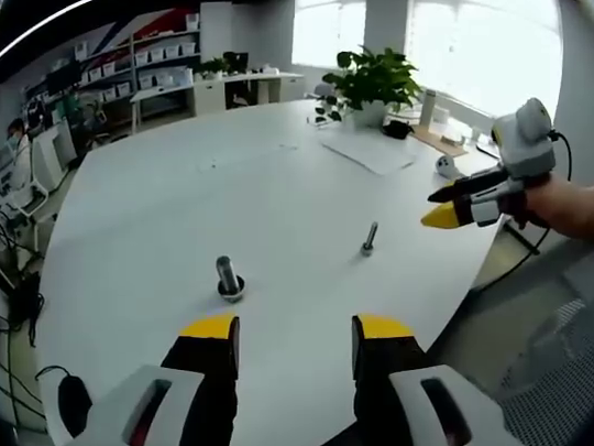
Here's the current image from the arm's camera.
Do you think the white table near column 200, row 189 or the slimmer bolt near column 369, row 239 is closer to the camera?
slimmer bolt
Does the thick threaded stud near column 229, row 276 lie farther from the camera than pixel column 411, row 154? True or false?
False.
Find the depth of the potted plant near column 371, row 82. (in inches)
30
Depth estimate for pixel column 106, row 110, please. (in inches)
134
